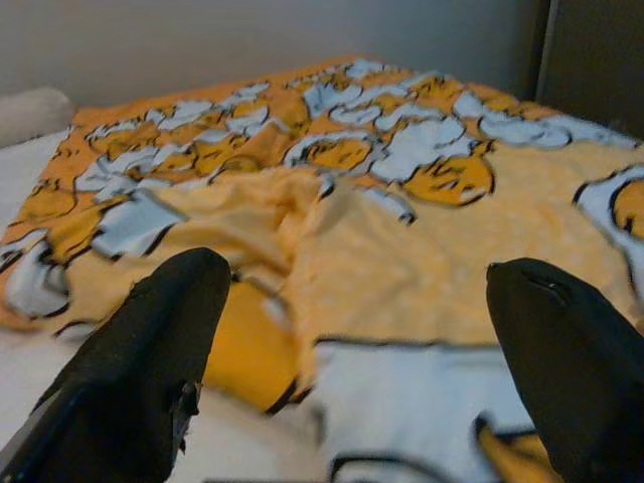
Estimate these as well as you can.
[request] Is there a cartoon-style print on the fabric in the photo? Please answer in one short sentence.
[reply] Yes, the fabric has a cartoon-style print.
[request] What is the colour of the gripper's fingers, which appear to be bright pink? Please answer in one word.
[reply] Black.
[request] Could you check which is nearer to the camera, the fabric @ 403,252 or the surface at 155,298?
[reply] surface at 155,298
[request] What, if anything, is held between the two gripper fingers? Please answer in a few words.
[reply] Nothing is held.
